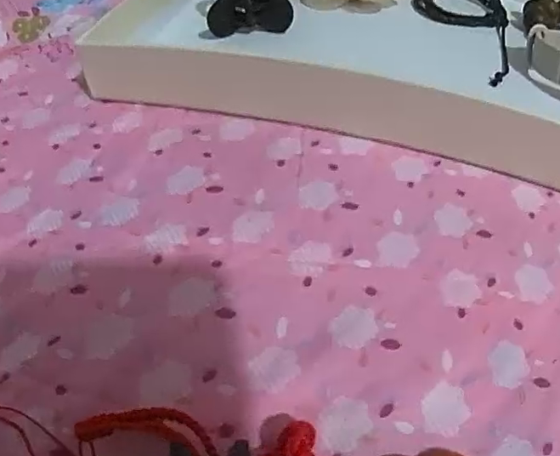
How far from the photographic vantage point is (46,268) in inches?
6.82

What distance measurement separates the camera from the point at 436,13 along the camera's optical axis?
309 millimetres

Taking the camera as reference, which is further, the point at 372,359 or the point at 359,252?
the point at 359,252

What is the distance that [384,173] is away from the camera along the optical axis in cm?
20.8

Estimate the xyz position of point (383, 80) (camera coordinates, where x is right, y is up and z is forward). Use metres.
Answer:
(0.041, 0.059, 0.199)

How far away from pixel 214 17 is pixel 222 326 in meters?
0.192

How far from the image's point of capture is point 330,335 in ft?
0.509

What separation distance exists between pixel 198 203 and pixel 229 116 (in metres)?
0.057

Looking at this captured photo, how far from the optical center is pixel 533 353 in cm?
15.2

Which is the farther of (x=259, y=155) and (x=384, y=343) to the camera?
(x=259, y=155)

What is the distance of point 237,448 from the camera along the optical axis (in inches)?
4.29

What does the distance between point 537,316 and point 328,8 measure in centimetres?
23.4

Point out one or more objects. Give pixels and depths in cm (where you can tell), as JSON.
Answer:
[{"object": "red cord ornament", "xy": [146, 425]}, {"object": "white tray", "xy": [376, 98], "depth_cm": 20.6}]

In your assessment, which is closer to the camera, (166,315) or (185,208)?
(166,315)

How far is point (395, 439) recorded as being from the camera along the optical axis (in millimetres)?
132

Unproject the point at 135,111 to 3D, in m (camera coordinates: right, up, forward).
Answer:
(-0.067, 0.057, 0.241)

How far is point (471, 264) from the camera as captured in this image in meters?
0.176

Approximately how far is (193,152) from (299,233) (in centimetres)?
6.3
